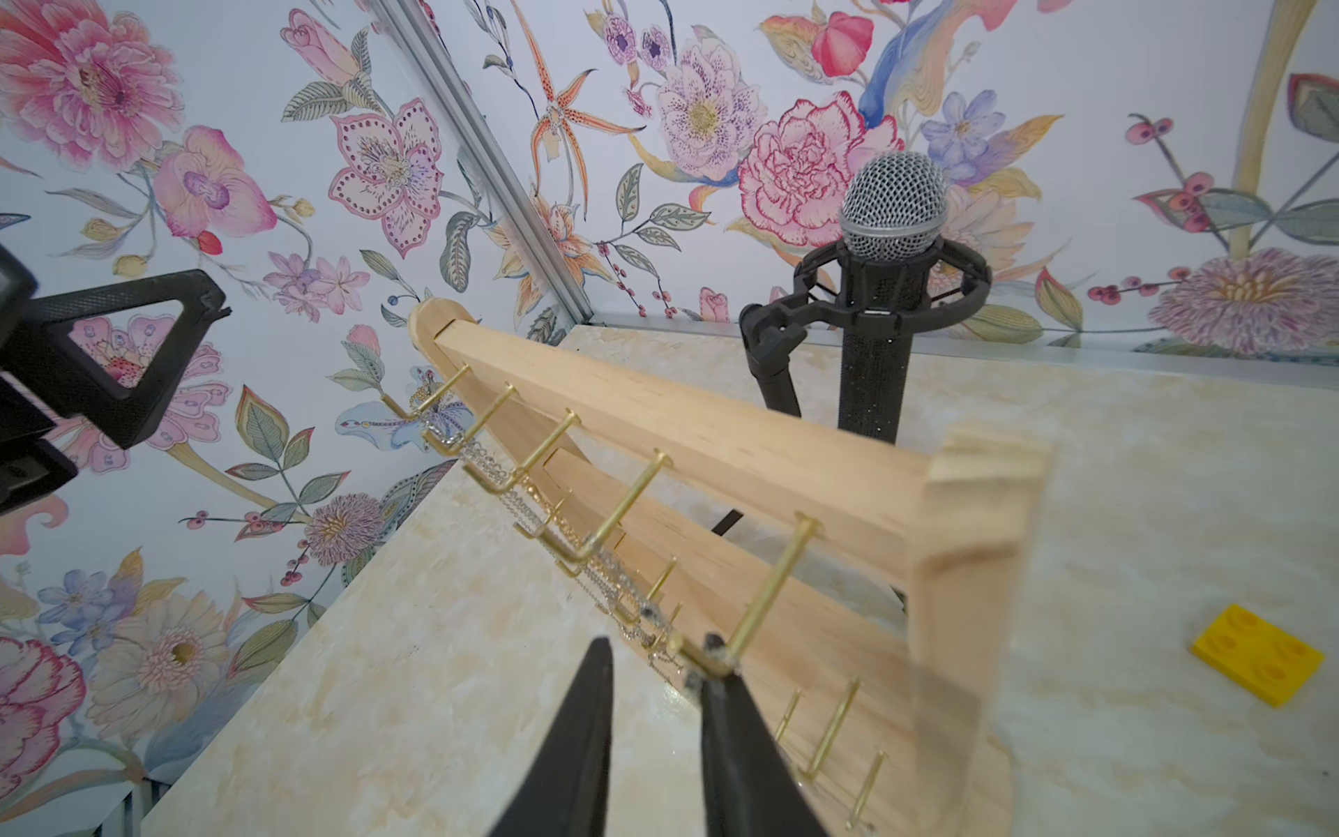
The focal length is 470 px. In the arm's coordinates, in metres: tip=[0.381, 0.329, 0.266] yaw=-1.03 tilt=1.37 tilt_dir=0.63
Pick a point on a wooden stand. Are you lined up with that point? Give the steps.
Wooden stand: pixel (724, 442)
Where the gripper would land, going straight down: below the image
Error right in the image ≈ 0.026 m
Error up in the image ≈ 0.029 m
Image right, in the arm's axes = (cos(yaw), sin(yaw)) = (cos(-1.03), sin(-1.03)) = (0.515, -0.857)
Image up, in the arm's axes = (-sin(yaw), cos(yaw)) = (0.857, 0.515)
Move = error right * image right + error up * image up = 0.026 * (0.515, -0.857) + 0.029 * (0.857, 0.515) = (0.038, -0.007) m
Goal = tip + move = (0.381, 0.329) + (0.038, -0.007) = (0.419, 0.322) m
Distance to move = sqrt(0.038^2 + (-0.007)^2) = 0.039 m
Lined up (within 0.02 m)? 0.039 >= 0.02, so no
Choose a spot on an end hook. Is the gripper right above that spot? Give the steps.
End hook: pixel (768, 586)
Where the gripper would land, going straight down: below the image
Error right in the image ≈ 0.028 m
Error up in the image ≈ 0.003 m
Image right, in the arm's axes = (cos(yaw), sin(yaw)) = (cos(-1.03), sin(-1.03)) = (0.515, -0.857)
Image up, in the arm's axes = (-sin(yaw), cos(yaw)) = (0.857, 0.515)
Move = error right * image right + error up * image up = 0.028 * (0.515, -0.857) + 0.003 * (0.857, 0.515) = (0.017, -0.022) m
Goal = tip + move = (0.381, 0.329) + (0.017, -0.022) = (0.398, 0.307) m
Distance to move = sqrt(0.017^2 + (-0.022)^2) = 0.028 m
Lined up (within 0.02 m)? 0.028 >= 0.02, so no
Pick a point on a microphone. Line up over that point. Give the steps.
Microphone: pixel (893, 204)
Where the gripper would land, going straight down: below the image
Error right in the image ≈ 0.115 m
Error up in the image ≈ 0.189 m
Image right, in the arm's axes = (cos(yaw), sin(yaw)) = (cos(-1.03), sin(-1.03)) = (0.515, -0.857)
Image up, in the arm's axes = (-sin(yaw), cos(yaw)) = (0.857, 0.515)
Move = error right * image right + error up * image up = 0.115 * (0.515, -0.857) + 0.189 * (0.857, 0.515) = (0.221, -0.001) m
Goal = tip + move = (0.381, 0.329) + (0.221, -0.001) = (0.602, 0.328) m
Distance to move = sqrt(0.221^2 + (-0.001)^2) = 0.221 m
Lined up to begin with (within 0.02 m)? 0.221 >= 0.02, so no
